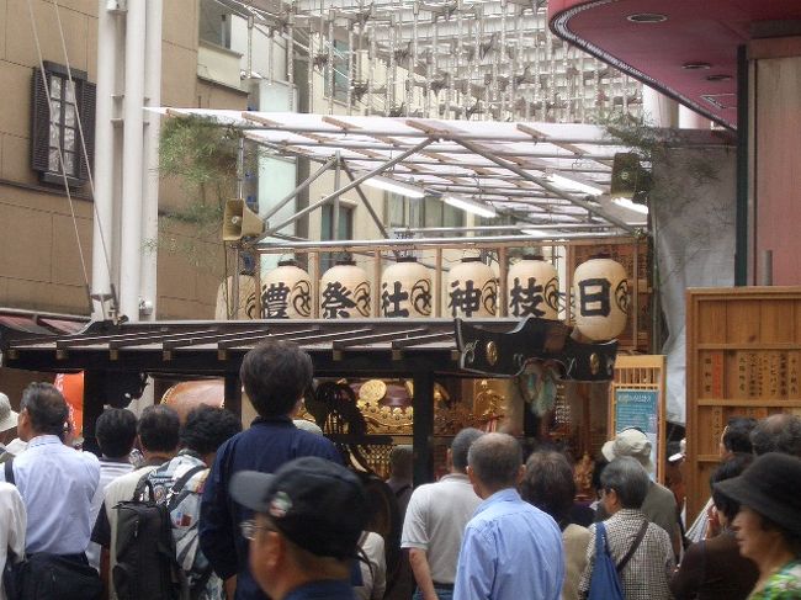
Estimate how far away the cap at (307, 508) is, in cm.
372.9
